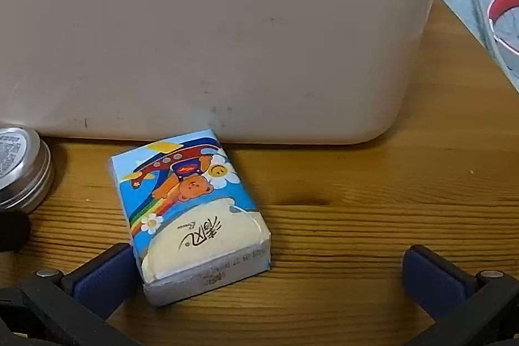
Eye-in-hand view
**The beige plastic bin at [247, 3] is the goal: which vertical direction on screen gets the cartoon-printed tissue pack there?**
up

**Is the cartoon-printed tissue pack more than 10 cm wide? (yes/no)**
No

